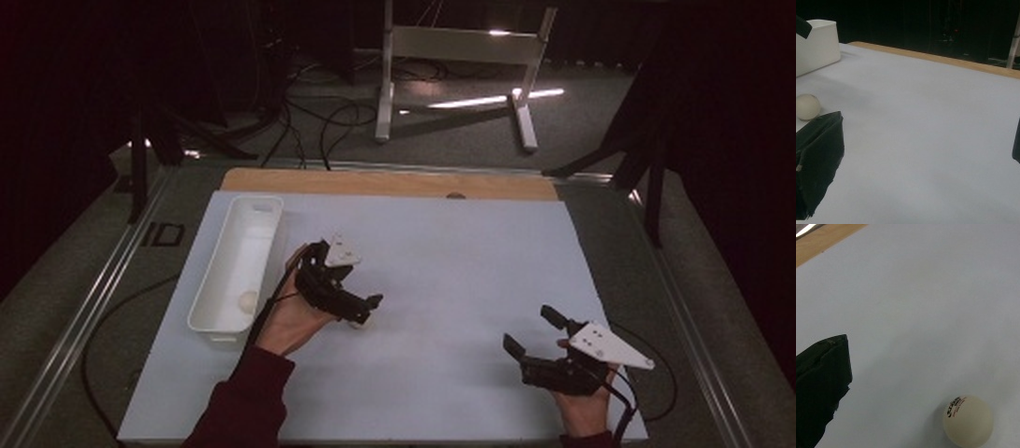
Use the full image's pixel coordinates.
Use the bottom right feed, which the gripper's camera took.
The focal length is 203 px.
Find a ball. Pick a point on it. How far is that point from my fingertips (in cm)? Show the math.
Where the fingertips would meet: pixel (948, 349), depth ≈ 11.4 cm
Ball: pixel (967, 420), depth ≈ 14.8 cm
Forward = object depth − fingertip depth = 14.8 − 11.4 = 3.4 cm
Right of the fingertips ≈ 1.7 cm
Down from the fingertips ≈ 5.4 cm
Straight-line distance = √(forward² + right² + down²) = √(3.4² + 1.7² + 5.4²) = 6.6 cm
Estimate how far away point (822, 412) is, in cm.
6.9
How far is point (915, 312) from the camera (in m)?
0.244
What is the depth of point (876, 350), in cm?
22.1
